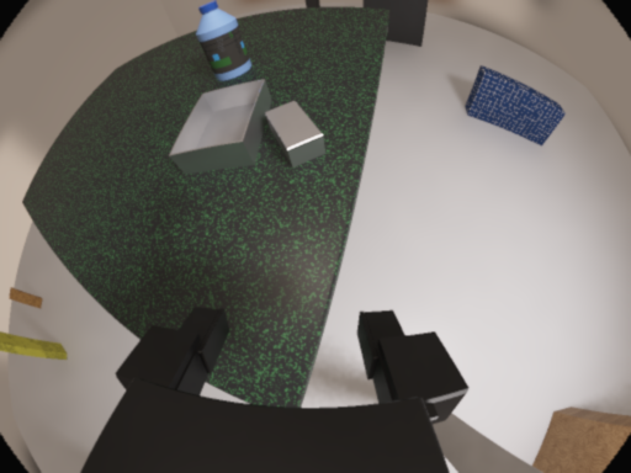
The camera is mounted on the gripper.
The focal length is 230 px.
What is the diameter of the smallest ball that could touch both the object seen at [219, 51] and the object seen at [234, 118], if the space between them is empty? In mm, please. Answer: 98 millimeters
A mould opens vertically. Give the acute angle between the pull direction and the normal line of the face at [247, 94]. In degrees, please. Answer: 90°
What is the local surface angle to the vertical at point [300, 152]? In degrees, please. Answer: 1°
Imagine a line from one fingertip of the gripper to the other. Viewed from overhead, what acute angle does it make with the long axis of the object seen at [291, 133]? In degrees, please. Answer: 65°
